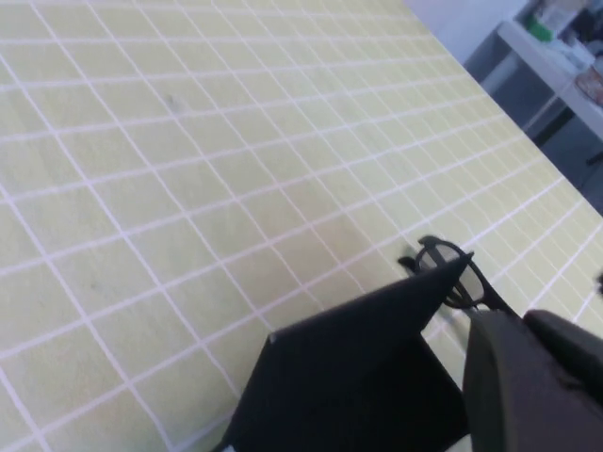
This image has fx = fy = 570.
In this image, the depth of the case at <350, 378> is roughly 328 mm.
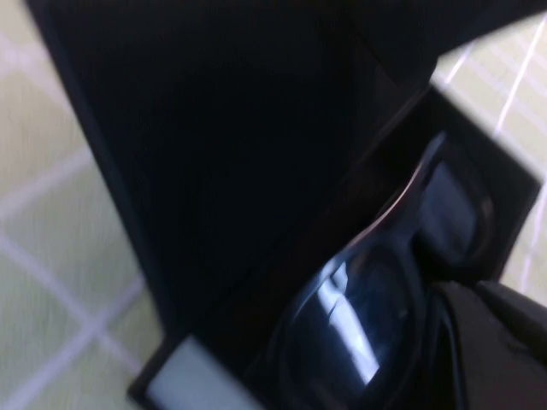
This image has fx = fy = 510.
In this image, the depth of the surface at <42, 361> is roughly 124 mm.
